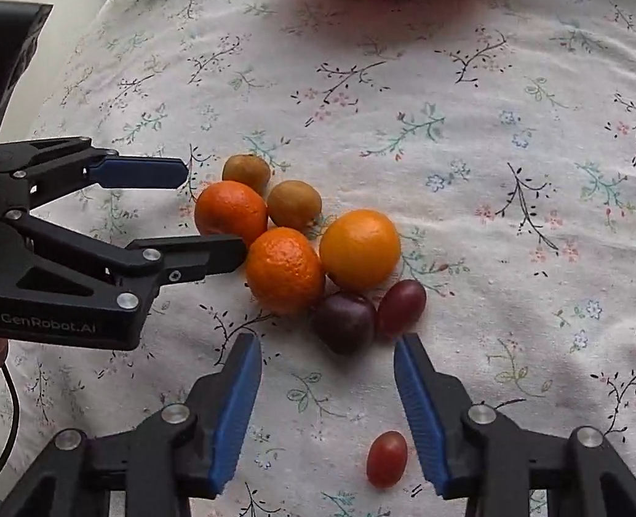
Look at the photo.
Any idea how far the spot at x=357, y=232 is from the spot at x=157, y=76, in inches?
About 9.8 inches.
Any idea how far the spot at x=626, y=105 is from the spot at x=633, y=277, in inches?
About 4.5 inches.
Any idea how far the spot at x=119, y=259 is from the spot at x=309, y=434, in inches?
About 4.7 inches.
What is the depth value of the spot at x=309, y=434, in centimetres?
About 17.1 centimetres.
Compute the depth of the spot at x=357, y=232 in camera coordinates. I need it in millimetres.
About 161 millimetres.
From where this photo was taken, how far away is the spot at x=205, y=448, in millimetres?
About 73 millimetres.
